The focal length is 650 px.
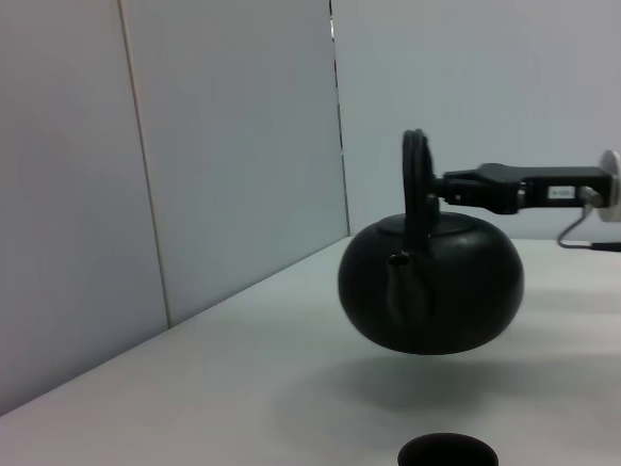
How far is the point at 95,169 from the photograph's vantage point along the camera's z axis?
59.6 cm

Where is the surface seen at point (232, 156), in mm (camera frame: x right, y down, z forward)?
(-92, -91, 766)

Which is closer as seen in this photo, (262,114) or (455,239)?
(455,239)

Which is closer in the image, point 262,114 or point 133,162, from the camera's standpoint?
point 133,162

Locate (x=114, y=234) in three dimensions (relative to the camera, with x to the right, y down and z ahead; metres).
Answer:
(-0.187, 0.001, 0.617)

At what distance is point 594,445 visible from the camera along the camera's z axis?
1.285 ft

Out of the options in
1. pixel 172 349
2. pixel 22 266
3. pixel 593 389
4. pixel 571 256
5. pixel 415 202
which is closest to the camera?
pixel 415 202

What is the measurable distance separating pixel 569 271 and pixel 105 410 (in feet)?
1.659

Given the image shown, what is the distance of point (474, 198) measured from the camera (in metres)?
0.475

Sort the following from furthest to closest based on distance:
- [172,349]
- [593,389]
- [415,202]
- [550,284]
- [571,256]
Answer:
[571,256] → [550,284] → [172,349] → [593,389] → [415,202]

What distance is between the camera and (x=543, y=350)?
53.0cm

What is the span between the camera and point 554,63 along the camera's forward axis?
82.5cm

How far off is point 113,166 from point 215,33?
21.6 centimetres

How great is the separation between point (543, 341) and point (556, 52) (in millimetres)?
431

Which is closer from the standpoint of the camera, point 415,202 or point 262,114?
point 415,202

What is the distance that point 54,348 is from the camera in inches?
22.28

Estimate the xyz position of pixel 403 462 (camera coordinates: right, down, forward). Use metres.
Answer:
(0.049, 0.123, 0.349)

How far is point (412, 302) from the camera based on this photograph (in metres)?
0.400

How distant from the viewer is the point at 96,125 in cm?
59.5

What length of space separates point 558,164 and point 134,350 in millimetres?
575

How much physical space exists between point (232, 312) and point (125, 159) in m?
0.202

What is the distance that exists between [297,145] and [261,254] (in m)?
0.166

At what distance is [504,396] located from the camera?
461 millimetres
